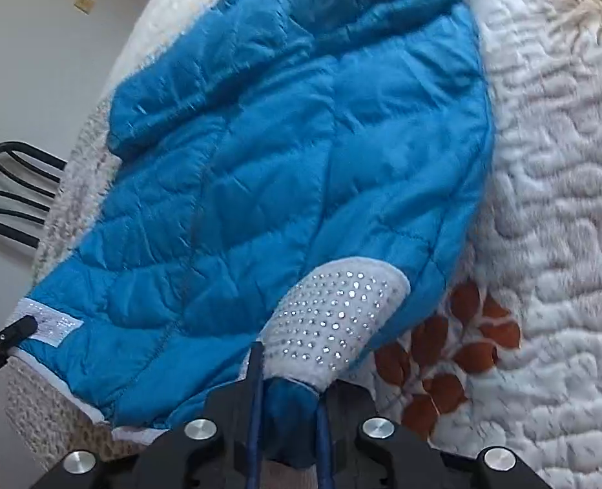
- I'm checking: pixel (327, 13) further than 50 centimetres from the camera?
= no
